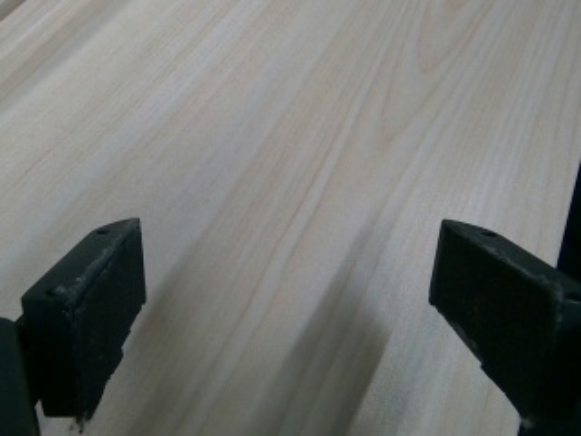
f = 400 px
How far into the scene is the spot at pixel (571, 24), counting from the camera?
(1) 0.094 meters
(2) 0.389 meters
(3) 0.191 meters
-> 3
which is deeper the spot at pixel (543, 351) or the spot at pixel (215, 166)
(1) the spot at pixel (543, 351)
(2) the spot at pixel (215, 166)
-> 2
Which one is farther, camera-wise: the spot at pixel (251, 247) or the spot at pixel (520, 66)?
(1) the spot at pixel (251, 247)
(2) the spot at pixel (520, 66)
-> 2
what depth is the spot at pixel (442, 320) at
(1) 0.128 meters
(2) 0.074 meters
(3) 0.221 meters
(4) 0.043 meters
-> 1
What's the distance from my viewpoint to the spot at pixel (51, 189)?
(1) 0.118 meters
(2) 0.061 meters
(3) 0.227 meters
(4) 0.439 meters
-> 1
